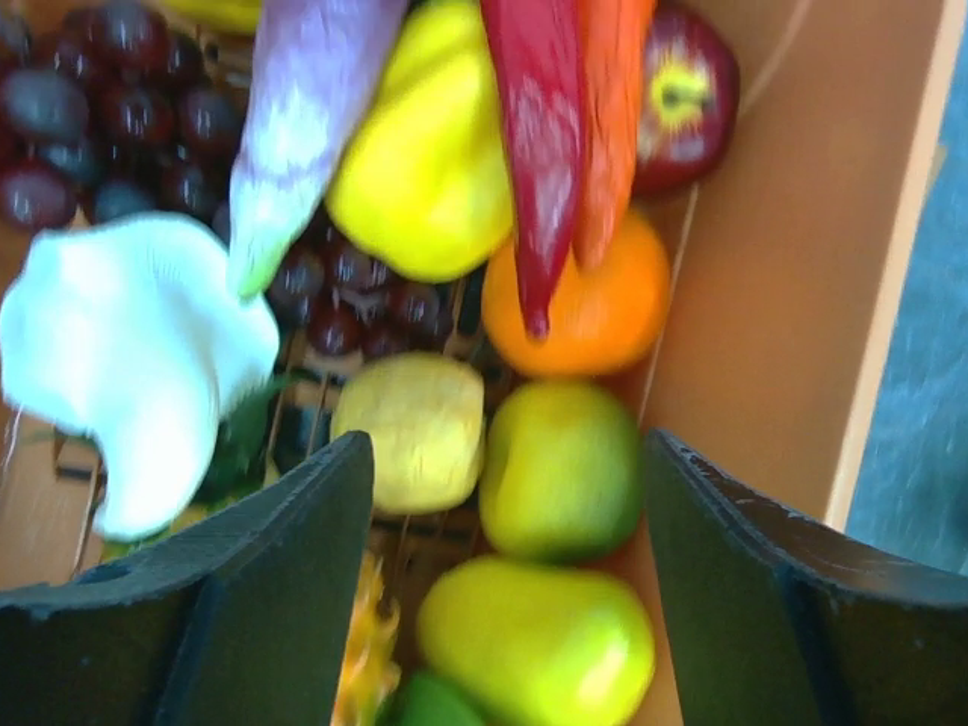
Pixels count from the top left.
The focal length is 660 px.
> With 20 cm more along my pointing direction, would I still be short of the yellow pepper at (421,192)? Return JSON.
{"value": false}
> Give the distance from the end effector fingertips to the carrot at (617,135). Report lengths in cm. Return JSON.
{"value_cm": 11}
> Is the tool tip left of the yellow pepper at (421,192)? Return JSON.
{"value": false}
